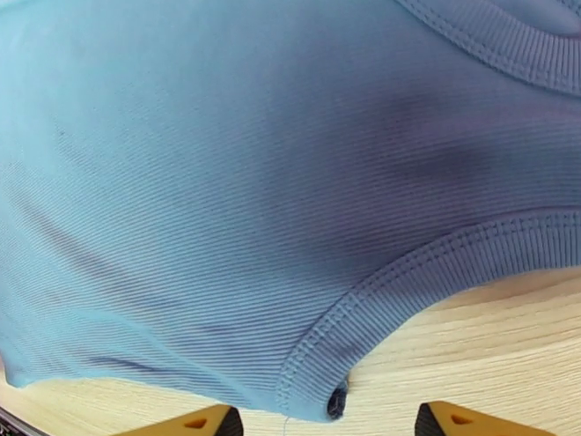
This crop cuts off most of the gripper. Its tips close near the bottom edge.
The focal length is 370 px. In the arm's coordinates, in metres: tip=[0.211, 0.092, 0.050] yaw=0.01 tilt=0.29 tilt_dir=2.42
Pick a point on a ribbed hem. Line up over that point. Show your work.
Ribbed hem: at (511, 247)
Going straight down, the gripper lands at: (357, 340)
Error right in the image ≈ 0.049 m
Error up in the image ≈ 0.039 m
Image right, in the arm's axes = (cos(yaw), sin(yaw)) = (cos(0.01), sin(0.01)) = (1.000, 0.010)
Image up, in the arm's axes = (-sin(yaw), cos(yaw)) = (-0.010, 1.000)
Move = error right × image right + error up × image up = 0.049 × (1.000, 0.010) + 0.039 × (-0.010, 1.000) = (0.049, 0.039) m
Target = tip + move = (0.211, 0.092) + (0.049, 0.039) = (0.260, 0.131) m
Length of the move = √(0.049² + 0.039²) = 0.063 m
Already lined up (within 0.02 m)? 0.063 ≥ 0.02, so no
